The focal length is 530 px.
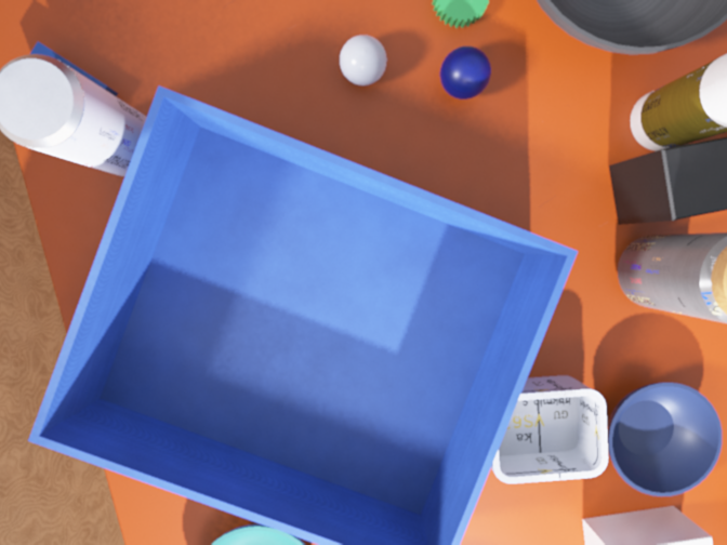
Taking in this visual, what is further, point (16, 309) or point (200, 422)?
point (16, 309)

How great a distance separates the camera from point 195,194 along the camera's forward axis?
1.413 ft

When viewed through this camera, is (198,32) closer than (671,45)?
No

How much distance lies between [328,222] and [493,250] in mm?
141

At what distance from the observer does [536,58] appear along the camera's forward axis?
0.437 meters

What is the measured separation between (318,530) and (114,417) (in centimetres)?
18.4

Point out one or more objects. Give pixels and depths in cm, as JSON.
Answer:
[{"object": "bin", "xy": [299, 335], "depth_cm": 43.9}, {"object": "ball", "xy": [465, 72], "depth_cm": 39.8}, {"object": "bowl", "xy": [664, 438], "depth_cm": 45.3}, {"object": "can", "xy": [64, 114], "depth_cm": 29.7}]

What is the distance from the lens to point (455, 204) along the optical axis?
1.152ft

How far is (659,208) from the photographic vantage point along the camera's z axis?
15.08 inches

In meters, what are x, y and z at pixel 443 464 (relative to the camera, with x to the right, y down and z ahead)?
(0.067, 0.162, 0.443)

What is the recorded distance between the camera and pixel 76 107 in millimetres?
299

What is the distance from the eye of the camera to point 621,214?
0.436 metres

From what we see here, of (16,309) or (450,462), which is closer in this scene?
(450,462)

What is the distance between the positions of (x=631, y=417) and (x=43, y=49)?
563mm

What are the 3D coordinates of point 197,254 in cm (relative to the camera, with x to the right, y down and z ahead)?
(-13.7, -1.5, 43.3)

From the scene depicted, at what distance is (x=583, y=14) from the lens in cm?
43.0

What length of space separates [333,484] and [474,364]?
0.156 m

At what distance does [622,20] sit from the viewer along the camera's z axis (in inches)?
17.01
